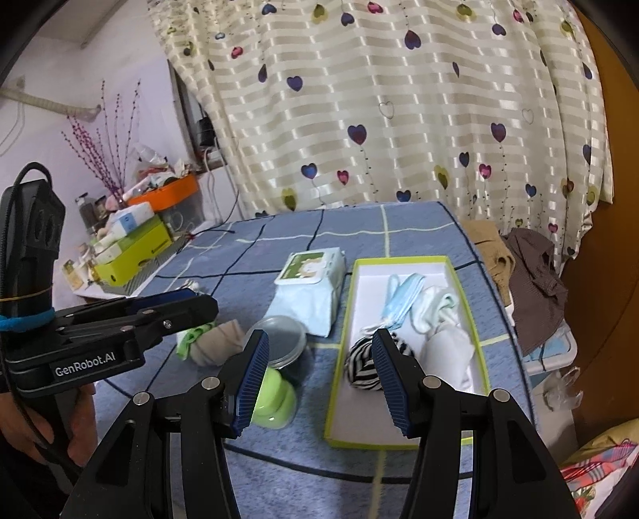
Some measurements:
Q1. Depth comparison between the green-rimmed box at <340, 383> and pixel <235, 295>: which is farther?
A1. It would be pixel <235, 295>.

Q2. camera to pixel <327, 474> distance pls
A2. About 16.8 cm.

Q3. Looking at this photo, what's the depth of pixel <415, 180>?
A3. Roughly 65.8 cm.

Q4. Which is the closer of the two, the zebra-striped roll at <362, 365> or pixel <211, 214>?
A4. Pretty sure it's the zebra-striped roll at <362, 365>.

